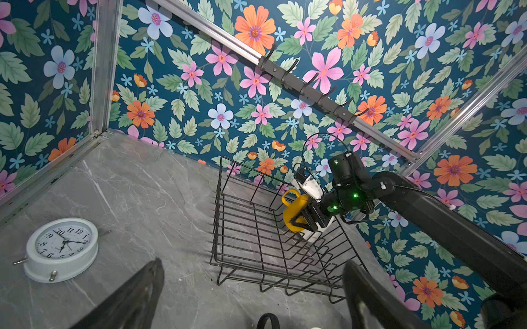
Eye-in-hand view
the white clock sideways correction:
0.302m to the left
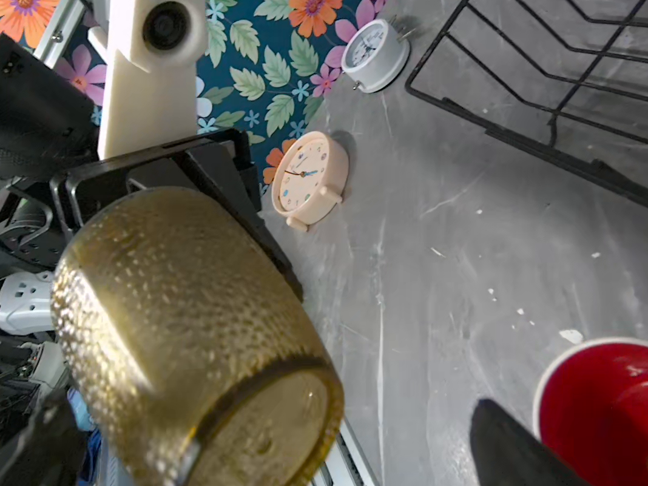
the red-inside mug sideways correction:
0.214m to the right
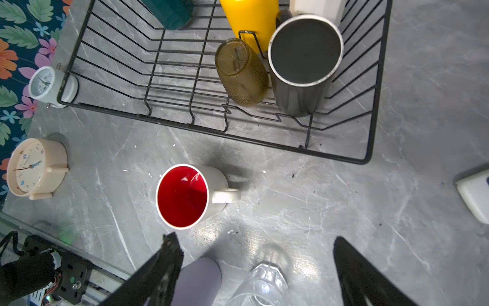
the red-inside mug sideways correction:
0.109m to the left
